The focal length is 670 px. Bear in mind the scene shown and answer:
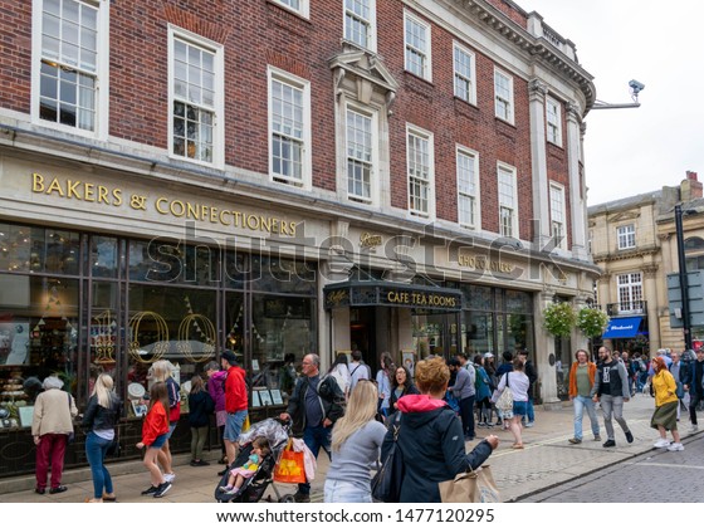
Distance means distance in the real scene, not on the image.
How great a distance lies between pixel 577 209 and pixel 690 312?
7.19 metres

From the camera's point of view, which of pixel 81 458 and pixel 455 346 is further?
pixel 455 346

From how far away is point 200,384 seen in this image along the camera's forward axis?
10701mm

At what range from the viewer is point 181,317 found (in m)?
11.1

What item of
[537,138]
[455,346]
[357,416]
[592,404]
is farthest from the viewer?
[537,138]

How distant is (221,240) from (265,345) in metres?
2.22

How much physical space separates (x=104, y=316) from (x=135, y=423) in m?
1.71

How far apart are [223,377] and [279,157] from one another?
4653 mm

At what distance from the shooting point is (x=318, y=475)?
955 centimetres

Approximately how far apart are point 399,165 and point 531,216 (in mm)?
6676

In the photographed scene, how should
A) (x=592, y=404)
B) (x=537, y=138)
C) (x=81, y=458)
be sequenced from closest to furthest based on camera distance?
(x=81, y=458)
(x=592, y=404)
(x=537, y=138)

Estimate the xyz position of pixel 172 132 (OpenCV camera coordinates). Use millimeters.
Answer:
(-2975, -2182, 11072)

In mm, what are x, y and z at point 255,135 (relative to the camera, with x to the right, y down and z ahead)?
(-1781, -2387, 12338)

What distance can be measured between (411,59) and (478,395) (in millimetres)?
8340

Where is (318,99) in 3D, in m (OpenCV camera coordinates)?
(-0.69, -3.38, 13.72)

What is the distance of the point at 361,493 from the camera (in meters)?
4.73

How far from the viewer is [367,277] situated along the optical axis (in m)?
14.4

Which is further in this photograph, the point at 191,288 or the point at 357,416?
the point at 191,288

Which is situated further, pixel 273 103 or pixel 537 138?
pixel 537 138

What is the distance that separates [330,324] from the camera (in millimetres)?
13440

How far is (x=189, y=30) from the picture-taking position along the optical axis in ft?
37.5

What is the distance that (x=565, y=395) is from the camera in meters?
21.1

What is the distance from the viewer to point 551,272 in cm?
2103
